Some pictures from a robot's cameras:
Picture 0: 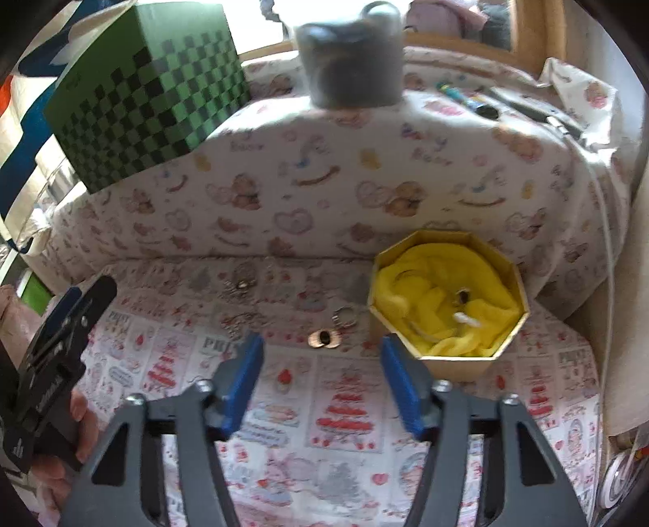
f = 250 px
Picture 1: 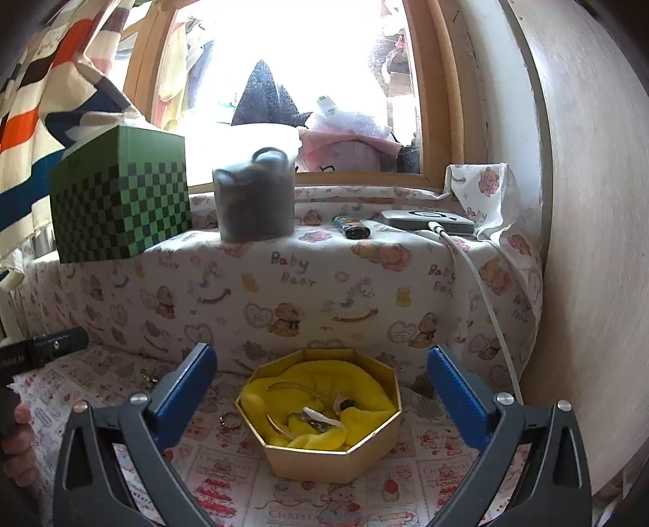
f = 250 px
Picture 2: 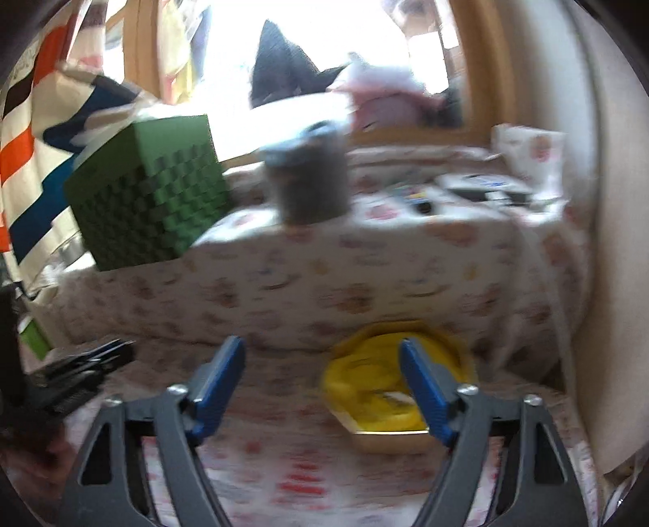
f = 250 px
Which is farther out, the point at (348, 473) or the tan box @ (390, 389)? The tan box @ (390, 389).
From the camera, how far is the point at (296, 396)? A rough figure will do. About 22 centimetres.
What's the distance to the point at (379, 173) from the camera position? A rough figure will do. About 25 centimetres.
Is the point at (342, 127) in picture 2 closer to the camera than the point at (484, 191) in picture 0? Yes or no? No.
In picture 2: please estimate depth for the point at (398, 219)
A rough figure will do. About 18 centimetres.
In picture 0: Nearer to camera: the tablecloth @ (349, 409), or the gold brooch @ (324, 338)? The tablecloth.
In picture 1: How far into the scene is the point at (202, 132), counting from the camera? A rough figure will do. About 60 centimetres.
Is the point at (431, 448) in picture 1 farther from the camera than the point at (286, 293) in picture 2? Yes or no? No.
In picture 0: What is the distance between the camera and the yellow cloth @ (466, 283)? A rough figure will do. About 18 centimetres.
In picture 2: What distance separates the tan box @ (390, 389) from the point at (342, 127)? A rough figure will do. About 22 centimetres.
